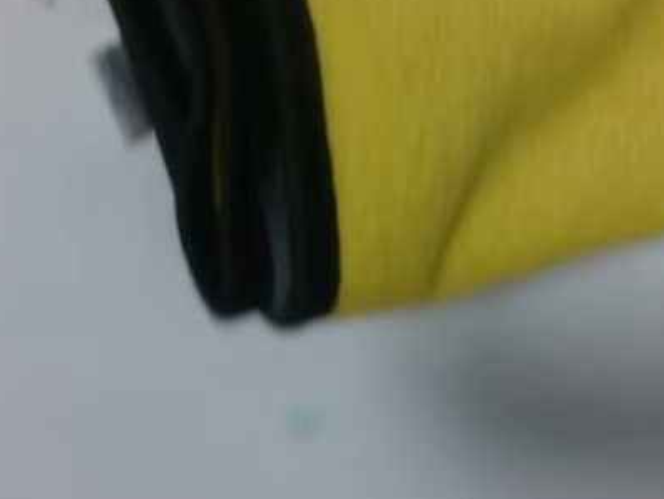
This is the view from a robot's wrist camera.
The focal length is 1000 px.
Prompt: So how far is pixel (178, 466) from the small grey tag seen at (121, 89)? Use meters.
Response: about 0.105 meters

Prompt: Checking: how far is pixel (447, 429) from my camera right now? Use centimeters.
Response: about 26.9 centimeters

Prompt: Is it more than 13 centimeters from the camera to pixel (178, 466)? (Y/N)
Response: Y

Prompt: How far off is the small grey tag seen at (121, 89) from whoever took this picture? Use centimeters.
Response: about 23.7 centimeters

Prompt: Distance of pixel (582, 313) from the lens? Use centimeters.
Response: about 25.7 centimeters

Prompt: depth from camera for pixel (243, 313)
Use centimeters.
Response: about 24.5 centimeters

